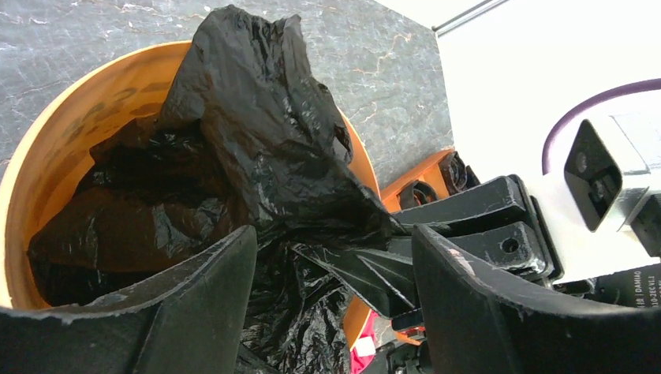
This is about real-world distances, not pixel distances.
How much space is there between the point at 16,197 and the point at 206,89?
99mm

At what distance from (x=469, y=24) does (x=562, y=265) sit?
0.90 meters

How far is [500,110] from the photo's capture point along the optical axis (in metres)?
0.83

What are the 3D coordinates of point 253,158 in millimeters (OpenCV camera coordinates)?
(-37, -14, 166)

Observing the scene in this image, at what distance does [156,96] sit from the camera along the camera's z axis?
24.0cm

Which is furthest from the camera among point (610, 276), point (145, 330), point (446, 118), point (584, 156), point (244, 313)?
point (446, 118)

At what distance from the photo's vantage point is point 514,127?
2.636 feet

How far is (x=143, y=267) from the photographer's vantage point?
191 mm

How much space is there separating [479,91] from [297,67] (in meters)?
0.82

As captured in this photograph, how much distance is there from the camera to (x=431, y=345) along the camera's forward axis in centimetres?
11.3

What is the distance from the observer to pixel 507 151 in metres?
0.82

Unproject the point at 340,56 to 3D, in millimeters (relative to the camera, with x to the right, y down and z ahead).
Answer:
(18, -247, 644)

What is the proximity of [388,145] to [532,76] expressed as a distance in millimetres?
392

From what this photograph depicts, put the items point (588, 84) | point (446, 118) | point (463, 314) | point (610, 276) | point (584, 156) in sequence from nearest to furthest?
point (463, 314) → point (584, 156) → point (610, 276) → point (588, 84) → point (446, 118)

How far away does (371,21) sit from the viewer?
72.5 centimetres

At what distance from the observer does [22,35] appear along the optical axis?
0.34 meters

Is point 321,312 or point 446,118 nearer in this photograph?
point 321,312

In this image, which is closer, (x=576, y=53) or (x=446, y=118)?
(x=576, y=53)

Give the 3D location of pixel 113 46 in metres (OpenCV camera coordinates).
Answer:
(-0.251, -0.162, 0.396)

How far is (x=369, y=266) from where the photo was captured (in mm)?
190

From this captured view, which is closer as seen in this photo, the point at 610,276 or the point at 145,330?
the point at 145,330

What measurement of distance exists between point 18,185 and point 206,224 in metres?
0.08

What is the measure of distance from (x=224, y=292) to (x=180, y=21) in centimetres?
46.1
